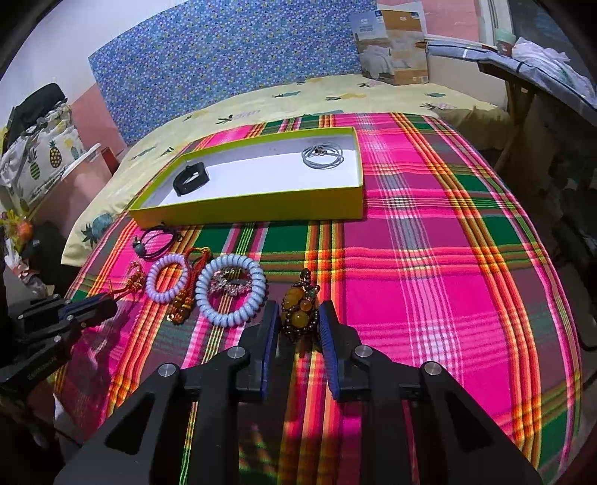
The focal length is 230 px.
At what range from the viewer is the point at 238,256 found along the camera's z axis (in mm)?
164

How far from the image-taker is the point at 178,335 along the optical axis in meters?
0.15

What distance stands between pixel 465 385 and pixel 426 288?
7.2cm

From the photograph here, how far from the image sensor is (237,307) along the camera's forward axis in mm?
157

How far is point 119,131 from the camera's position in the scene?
3.450 feet

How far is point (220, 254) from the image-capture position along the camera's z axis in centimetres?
19.7

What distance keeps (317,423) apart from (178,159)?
15.27 inches

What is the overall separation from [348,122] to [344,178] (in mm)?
203

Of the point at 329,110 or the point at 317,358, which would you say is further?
the point at 329,110

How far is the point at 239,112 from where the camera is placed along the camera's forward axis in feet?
3.02

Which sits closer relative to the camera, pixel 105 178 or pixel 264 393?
pixel 264 393

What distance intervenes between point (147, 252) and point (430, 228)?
28.9 cm

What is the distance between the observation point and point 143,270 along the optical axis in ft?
0.67

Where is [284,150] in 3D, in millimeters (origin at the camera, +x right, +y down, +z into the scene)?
(-17, -141, 301)

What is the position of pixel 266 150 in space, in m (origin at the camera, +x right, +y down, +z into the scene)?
(-0.043, -0.143, 0.306)

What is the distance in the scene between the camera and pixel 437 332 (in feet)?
0.38

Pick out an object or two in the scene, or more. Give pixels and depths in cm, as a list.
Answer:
- plaid cloth (429, 279): 14.2 cm
- amber bead pendant (300, 309): 11.5 cm

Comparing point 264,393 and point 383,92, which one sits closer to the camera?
point 264,393
